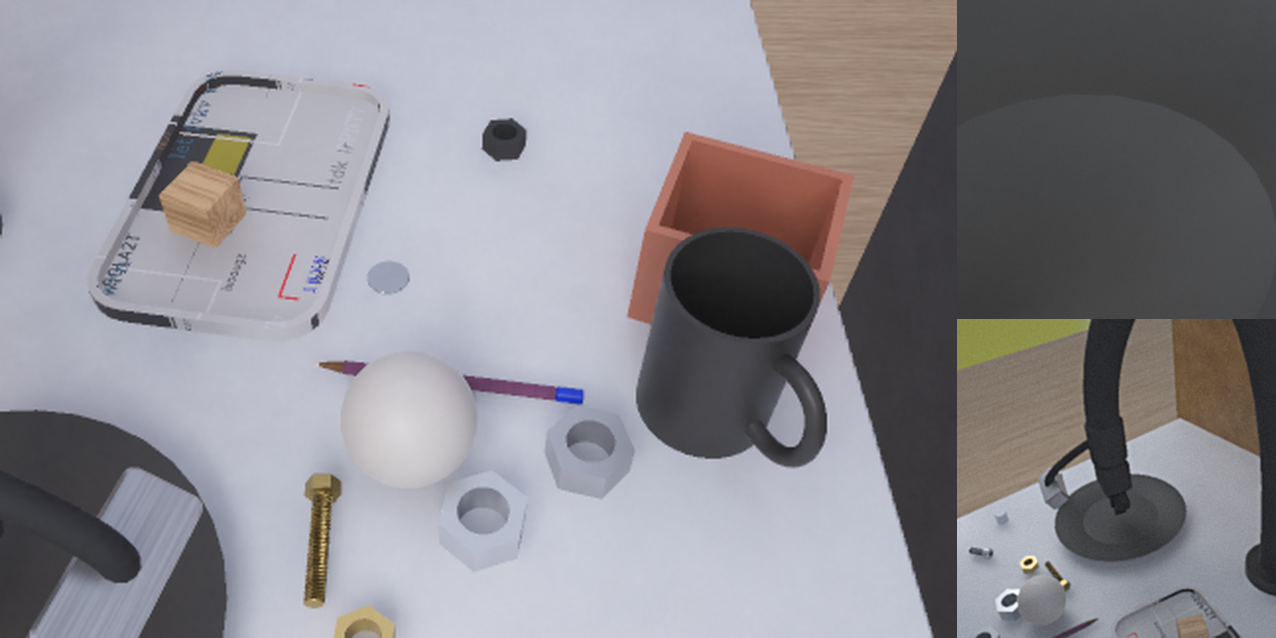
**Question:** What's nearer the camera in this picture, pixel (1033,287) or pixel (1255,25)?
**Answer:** Pixel (1255,25)

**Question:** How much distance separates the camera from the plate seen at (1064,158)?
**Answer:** 0.104 m

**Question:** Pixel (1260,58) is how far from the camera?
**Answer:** 0.094 m

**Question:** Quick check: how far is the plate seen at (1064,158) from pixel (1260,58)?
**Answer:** 0.054 m

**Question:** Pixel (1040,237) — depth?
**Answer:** 0.113 m

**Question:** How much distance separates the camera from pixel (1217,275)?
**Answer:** 0.129 m

